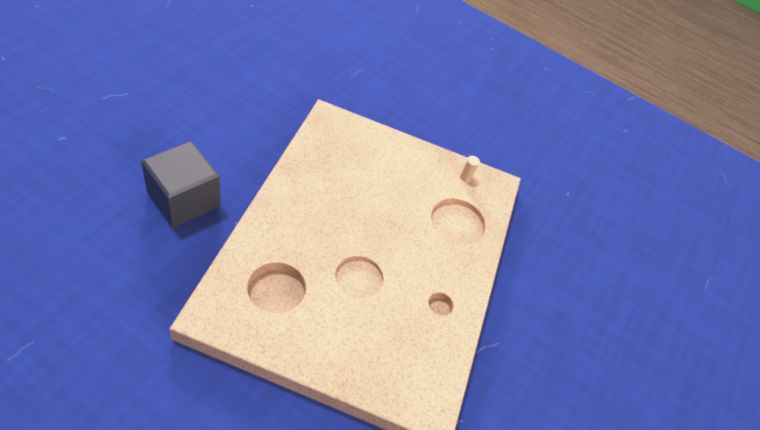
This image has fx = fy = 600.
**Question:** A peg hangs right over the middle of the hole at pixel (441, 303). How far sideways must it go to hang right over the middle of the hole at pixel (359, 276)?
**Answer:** approximately 43 millimeters

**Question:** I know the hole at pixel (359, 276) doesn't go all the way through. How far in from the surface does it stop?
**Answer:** approximately 3 millimeters

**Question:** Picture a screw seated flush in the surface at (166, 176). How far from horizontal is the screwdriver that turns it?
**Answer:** approximately 90 deg

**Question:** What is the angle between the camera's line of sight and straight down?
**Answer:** approximately 38 deg

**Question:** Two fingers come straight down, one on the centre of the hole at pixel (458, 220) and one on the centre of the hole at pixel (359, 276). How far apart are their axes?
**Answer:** approximately 70 millimeters

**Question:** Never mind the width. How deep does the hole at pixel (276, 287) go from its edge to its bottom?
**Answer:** approximately 8 millimeters

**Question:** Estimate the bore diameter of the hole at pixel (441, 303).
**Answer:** approximately 13 millimeters

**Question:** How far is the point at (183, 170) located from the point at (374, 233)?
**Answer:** approximately 103 millimeters

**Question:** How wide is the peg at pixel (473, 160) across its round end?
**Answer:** approximately 7 millimeters

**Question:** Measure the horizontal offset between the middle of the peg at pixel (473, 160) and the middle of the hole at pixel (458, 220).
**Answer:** approximately 34 millimeters

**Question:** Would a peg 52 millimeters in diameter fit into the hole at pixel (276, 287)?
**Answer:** nope

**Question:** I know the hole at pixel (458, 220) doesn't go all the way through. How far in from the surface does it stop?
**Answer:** approximately 4 millimeters

